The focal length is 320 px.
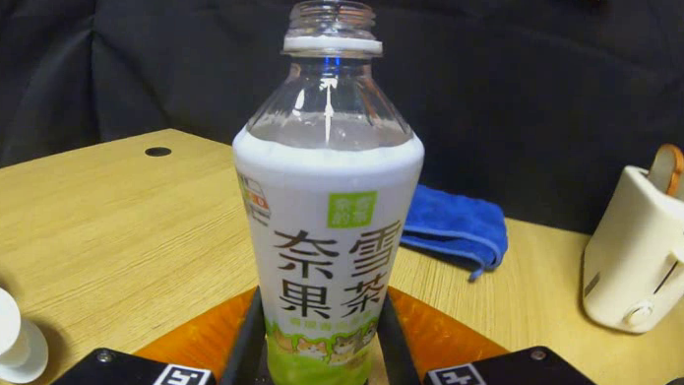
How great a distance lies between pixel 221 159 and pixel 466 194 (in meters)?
0.425

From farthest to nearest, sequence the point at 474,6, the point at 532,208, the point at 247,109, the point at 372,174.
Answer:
1. the point at 247,109
2. the point at 532,208
3. the point at 474,6
4. the point at 372,174

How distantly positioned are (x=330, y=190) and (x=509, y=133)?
37.1 centimetres

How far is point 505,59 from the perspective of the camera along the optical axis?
322 millimetres

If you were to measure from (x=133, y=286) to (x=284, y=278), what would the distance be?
0.738 ft

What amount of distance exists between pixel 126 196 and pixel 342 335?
41.5 cm

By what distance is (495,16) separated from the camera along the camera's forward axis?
298 millimetres

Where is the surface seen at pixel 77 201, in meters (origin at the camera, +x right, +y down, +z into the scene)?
(-0.380, 0.029, 0.342)

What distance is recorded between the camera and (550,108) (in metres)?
0.323

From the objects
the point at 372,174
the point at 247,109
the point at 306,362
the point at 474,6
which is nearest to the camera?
the point at 372,174

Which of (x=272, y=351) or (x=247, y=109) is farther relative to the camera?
(x=247, y=109)

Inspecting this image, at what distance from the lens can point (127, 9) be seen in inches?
20.88

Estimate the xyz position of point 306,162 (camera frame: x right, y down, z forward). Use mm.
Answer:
(-9, -8, 77)

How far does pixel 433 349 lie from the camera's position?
99mm

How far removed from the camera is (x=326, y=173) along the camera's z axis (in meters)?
0.077

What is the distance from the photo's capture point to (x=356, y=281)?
0.328 feet

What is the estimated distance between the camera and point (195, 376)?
71 millimetres

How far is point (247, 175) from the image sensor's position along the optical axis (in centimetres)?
8.5

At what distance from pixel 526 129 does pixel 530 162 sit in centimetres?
5.3

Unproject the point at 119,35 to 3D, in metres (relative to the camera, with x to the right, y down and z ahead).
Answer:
(-0.582, -0.450, 0.580)

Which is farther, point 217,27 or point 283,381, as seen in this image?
point 217,27

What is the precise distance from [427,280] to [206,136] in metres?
0.539

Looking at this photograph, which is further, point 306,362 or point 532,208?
point 532,208
